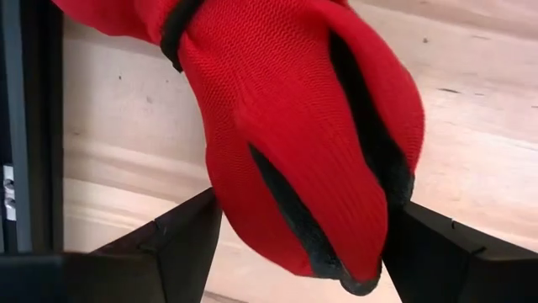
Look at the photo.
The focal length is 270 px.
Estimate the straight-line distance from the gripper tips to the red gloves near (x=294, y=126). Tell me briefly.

The straight-line distance between the gripper tips and the red gloves near (x=294, y=126) is 51 mm.

